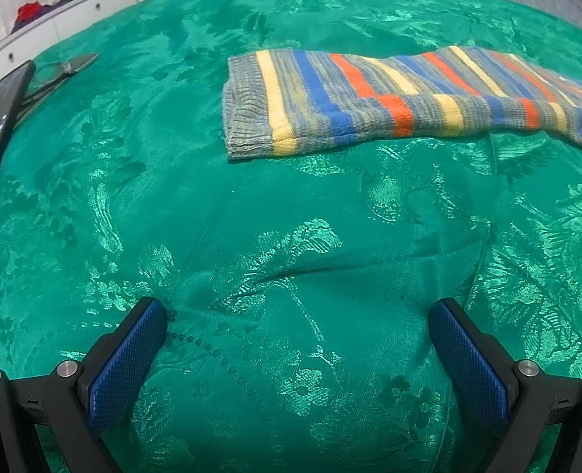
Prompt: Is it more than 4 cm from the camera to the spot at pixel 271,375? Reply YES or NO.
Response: YES

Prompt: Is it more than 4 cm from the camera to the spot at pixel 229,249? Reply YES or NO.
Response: YES

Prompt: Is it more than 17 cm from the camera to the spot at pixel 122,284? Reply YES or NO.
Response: NO

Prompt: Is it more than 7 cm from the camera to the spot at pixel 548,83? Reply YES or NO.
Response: YES

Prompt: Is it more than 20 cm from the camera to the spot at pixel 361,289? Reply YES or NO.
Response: NO

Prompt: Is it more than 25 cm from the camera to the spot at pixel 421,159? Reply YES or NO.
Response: NO

